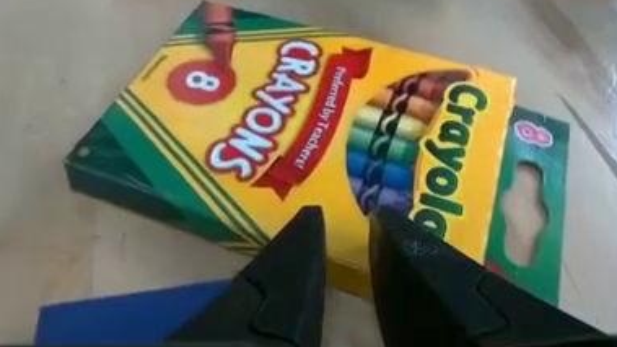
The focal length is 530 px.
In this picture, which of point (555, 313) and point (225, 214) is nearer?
point (555, 313)

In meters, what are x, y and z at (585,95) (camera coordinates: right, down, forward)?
(0.077, -0.022, 0.146)

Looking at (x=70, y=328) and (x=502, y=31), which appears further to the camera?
(x=502, y=31)

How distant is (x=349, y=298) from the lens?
108 millimetres

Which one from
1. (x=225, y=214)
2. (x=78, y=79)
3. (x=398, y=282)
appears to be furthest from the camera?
(x=78, y=79)

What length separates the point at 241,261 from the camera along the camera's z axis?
0.364 ft

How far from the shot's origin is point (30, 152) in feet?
0.414

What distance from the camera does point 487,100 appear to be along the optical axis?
0.429 feet

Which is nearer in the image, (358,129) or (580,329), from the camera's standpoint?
(580,329)

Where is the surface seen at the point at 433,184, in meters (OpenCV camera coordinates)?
(0.027, 0.002, 0.115)

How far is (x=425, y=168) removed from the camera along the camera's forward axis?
0.118 metres

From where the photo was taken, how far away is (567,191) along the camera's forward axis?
0.125m

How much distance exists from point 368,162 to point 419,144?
0.044ft

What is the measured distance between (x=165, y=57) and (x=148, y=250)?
52 millimetres

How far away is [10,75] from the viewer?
14.2cm

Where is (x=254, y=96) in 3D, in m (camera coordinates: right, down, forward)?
(-0.013, -0.019, 0.129)

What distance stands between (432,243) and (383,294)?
0.016m

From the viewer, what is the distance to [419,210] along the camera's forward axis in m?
0.112

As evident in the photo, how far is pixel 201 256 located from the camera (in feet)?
0.365

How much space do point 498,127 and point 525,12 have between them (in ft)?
0.210

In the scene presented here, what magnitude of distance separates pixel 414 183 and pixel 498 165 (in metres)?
0.021

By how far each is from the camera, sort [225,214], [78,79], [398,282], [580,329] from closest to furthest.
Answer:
[580,329] → [398,282] → [225,214] → [78,79]

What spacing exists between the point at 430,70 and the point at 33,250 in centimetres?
10.2
